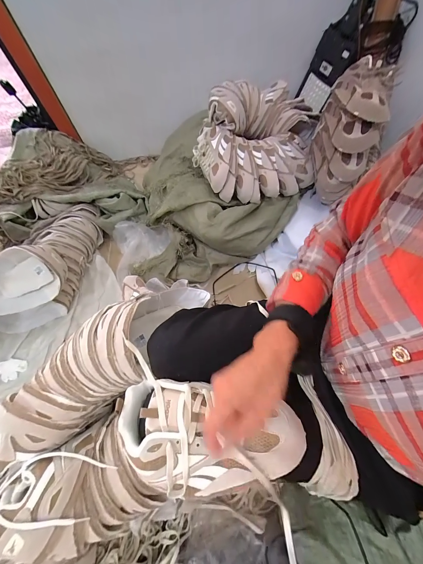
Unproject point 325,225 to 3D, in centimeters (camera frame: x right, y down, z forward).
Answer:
(15.7, -7.8, 32.3)

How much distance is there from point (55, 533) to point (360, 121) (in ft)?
3.372

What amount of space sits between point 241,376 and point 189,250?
0.720 m

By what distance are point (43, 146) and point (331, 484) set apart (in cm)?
150.7

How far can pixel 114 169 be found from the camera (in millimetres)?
1202

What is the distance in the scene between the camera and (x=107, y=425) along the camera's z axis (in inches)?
16.53

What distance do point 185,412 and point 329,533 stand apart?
1.605 ft

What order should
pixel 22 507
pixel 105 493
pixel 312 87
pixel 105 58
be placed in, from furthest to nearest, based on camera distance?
pixel 312 87
pixel 105 58
pixel 105 493
pixel 22 507

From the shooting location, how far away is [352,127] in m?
0.631

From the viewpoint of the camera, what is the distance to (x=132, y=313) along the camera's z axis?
400 mm

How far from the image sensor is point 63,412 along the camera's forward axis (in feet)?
1.278

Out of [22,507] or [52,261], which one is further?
[52,261]

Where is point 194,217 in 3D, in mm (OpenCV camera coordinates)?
(-62, -230, 835)

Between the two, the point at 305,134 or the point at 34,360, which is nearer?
the point at 34,360

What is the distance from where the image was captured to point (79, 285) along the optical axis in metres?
0.916

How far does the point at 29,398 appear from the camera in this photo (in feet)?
1.299

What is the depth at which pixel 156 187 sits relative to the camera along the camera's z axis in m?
0.951

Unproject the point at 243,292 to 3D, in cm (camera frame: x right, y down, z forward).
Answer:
(12.1, 4.1, 89.3)

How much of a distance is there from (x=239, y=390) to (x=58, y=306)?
0.867 metres

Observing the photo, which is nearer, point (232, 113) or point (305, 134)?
point (232, 113)

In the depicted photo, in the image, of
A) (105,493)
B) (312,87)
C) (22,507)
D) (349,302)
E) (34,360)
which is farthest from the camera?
(312,87)

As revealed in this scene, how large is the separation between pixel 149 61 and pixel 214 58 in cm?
16.9

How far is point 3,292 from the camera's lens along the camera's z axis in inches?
28.17
